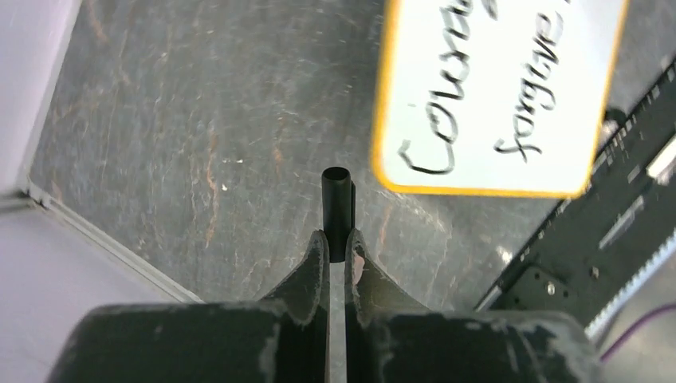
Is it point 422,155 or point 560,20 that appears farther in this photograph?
point 560,20

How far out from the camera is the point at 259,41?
1.487 ft

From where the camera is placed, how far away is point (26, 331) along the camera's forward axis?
44.3 centimetres

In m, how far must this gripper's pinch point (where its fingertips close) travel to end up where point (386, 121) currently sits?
0.111

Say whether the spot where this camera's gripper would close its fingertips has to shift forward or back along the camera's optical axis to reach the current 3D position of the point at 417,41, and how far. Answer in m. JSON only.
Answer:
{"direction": "forward", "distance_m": 0.084}

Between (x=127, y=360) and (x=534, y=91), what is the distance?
0.344m

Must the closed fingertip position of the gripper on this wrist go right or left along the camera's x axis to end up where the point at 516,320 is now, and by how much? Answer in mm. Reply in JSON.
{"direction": "right", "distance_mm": 19}

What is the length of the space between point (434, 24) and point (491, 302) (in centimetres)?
36.0

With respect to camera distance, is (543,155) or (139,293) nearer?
(543,155)

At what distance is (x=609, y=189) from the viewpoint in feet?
1.305

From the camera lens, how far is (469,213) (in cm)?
43.6

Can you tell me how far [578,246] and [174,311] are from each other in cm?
48.7

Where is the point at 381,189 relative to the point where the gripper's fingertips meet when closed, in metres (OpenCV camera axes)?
(0.052, -0.023, 0.305)

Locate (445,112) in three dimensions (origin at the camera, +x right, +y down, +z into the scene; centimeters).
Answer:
(7.6, -6.0, 25.5)

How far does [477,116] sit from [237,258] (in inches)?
15.58

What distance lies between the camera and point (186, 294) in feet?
1.804

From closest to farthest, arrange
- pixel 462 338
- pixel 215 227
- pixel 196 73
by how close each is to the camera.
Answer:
pixel 462 338 → pixel 196 73 → pixel 215 227

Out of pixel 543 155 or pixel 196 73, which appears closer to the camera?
pixel 543 155

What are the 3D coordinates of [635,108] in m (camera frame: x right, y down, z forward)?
(0.325, -0.094, 0.380)

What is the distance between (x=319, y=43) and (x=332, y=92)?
0.206 feet

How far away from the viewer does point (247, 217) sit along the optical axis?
50.2 cm

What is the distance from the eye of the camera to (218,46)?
0.466 meters

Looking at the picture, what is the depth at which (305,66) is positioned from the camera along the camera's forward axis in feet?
1.464

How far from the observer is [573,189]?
1.172 feet

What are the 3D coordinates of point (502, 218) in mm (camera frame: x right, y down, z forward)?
(199, 32, 429)

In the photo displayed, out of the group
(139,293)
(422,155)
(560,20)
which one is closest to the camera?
(422,155)

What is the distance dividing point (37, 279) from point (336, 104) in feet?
1.681
